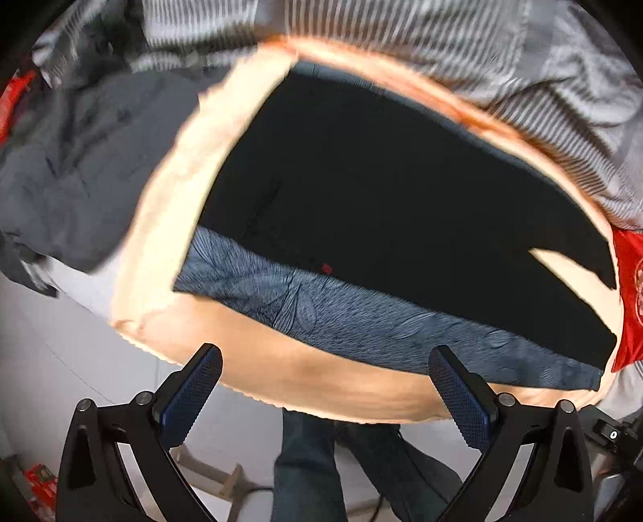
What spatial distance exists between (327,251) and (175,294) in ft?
0.568

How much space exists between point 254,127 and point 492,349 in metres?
0.401

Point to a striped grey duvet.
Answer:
(442, 52)

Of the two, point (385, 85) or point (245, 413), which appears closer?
point (385, 85)

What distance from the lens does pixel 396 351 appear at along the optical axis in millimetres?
242

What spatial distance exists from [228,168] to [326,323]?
0.644ft

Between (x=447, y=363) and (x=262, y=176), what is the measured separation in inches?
9.34

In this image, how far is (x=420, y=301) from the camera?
243mm

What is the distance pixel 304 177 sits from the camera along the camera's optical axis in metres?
0.243

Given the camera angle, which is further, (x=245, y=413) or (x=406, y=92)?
(x=245, y=413)

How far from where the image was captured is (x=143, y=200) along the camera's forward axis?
22.9 centimetres

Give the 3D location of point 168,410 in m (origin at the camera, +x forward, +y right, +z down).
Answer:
(0.060, -0.050, 0.045)

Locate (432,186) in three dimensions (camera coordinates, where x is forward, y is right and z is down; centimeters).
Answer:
(25.4, 13.0, -10.1)

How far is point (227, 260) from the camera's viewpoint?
23.1 cm

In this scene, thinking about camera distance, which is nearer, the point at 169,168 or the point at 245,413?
the point at 169,168

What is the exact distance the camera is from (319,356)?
24.1 centimetres

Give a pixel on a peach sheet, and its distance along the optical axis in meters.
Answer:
[322, 382], 0.242 meters

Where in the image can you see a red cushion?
[631,289]

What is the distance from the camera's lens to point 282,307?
0.769 ft

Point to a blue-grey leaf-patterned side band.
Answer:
(362, 321)

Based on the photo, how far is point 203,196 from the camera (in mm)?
247
